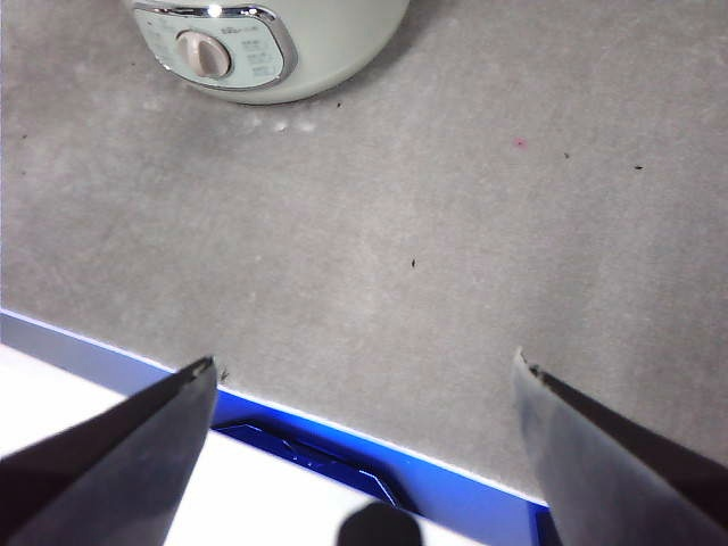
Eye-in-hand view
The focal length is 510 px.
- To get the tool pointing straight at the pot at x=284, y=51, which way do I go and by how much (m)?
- Left by 0.062 metres / up by 0.086 metres.
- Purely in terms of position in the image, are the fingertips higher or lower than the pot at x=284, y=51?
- Lower.
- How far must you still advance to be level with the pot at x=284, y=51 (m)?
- 0.286 metres.
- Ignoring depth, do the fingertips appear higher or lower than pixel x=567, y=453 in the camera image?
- Higher.
